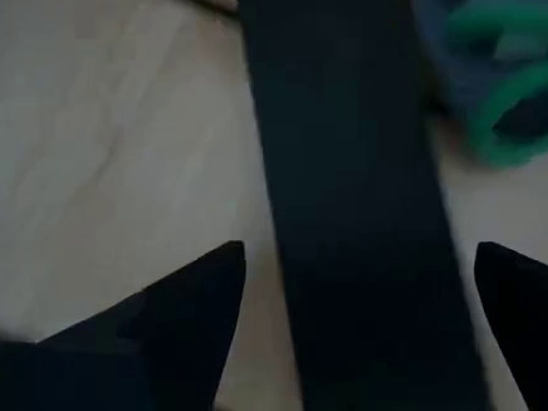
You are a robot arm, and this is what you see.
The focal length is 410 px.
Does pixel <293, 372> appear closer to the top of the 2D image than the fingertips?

no

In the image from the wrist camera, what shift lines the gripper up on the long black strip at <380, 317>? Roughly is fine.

right by 0.01 meters; down by 0.03 meters

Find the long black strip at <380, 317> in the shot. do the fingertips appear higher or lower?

higher

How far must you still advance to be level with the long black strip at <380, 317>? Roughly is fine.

0.01 meters

